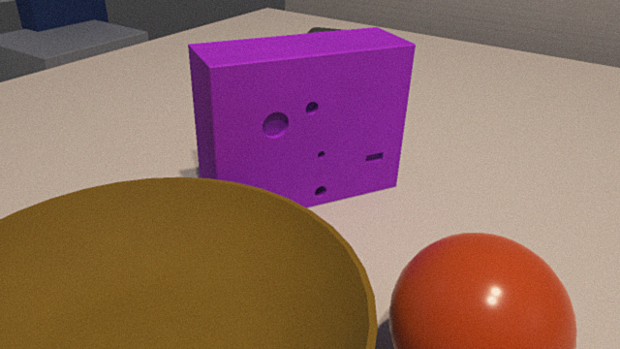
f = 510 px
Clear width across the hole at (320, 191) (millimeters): 8 millimeters
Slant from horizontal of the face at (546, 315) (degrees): 48 deg
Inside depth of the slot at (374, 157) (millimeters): 5 millimeters
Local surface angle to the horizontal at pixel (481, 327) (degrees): 50 deg
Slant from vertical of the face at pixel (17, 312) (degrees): 57 deg
